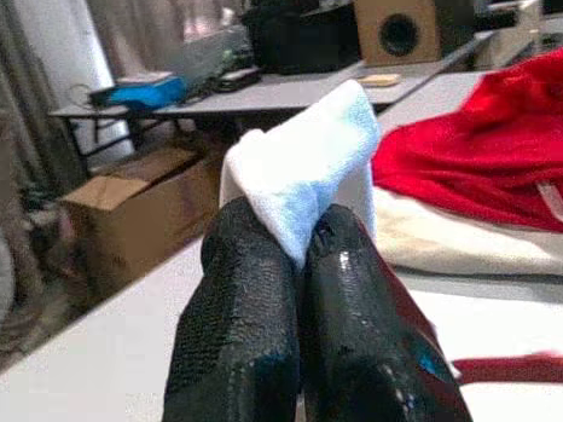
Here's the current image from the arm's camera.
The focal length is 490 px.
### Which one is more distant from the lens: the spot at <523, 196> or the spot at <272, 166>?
spot at <523, 196>

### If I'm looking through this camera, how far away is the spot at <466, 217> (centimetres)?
50.4

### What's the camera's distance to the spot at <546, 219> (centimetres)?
44.3

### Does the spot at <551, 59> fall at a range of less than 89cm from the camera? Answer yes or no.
Yes.

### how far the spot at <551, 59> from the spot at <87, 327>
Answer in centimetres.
54.0

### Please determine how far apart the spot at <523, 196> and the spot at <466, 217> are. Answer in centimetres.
5.8

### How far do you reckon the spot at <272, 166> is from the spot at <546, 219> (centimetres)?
43.0

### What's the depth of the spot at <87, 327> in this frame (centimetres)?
50.0

